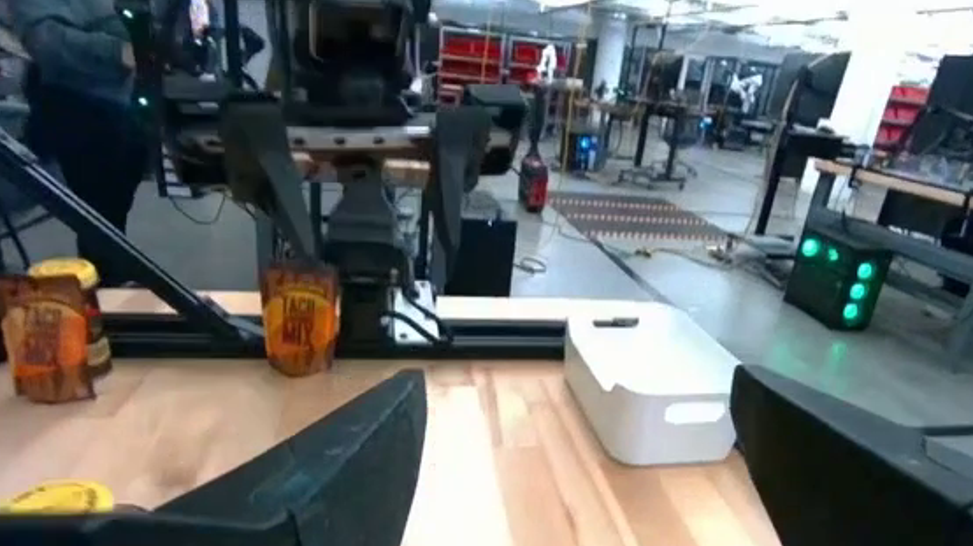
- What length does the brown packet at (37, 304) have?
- Taking its longest dimension, the brown packet at (37, 304) measures about 11 centimeters.
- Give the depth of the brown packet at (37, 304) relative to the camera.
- The camera is separated from the brown packet at (37, 304) by 49 centimeters.
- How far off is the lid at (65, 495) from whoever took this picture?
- The z-distance from the camera to the lid at (65, 495) is 26 centimeters.
